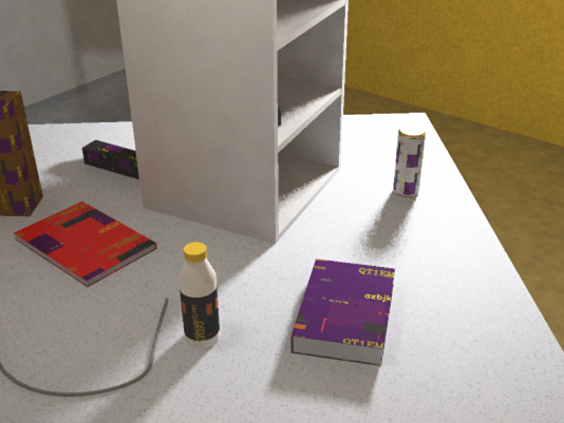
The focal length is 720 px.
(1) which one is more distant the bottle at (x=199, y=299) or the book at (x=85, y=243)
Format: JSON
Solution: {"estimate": "book"}
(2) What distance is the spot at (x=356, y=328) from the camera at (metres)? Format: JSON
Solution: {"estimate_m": 1.02}
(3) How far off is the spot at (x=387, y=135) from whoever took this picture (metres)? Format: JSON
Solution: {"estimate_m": 1.63}
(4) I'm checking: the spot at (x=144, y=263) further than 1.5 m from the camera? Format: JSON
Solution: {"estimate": false}
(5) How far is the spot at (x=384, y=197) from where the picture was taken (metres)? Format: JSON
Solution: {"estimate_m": 1.39}
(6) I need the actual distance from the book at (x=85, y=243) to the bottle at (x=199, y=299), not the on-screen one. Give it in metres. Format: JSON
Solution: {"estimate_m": 0.34}
